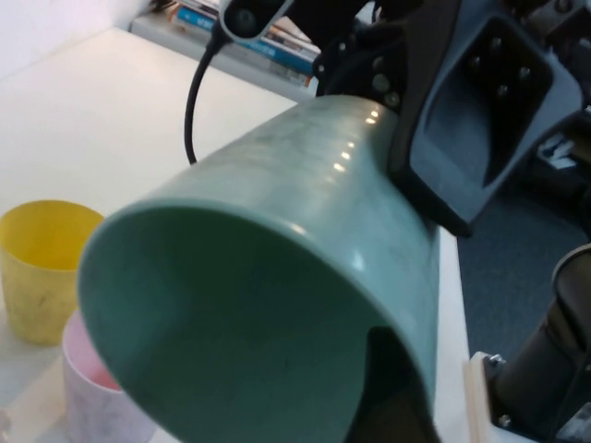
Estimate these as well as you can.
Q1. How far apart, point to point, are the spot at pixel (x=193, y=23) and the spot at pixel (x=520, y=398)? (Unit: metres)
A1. 0.967 metres

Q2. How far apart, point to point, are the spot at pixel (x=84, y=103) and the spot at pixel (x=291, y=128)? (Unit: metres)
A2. 0.718 metres

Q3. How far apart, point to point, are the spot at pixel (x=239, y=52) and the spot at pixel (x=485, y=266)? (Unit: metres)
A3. 1.423 metres

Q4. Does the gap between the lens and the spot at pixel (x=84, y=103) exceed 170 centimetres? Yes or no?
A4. No

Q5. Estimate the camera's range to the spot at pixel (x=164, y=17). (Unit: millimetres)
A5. 1196 millimetres

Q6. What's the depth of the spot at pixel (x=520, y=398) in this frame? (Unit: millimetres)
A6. 490 millimetres

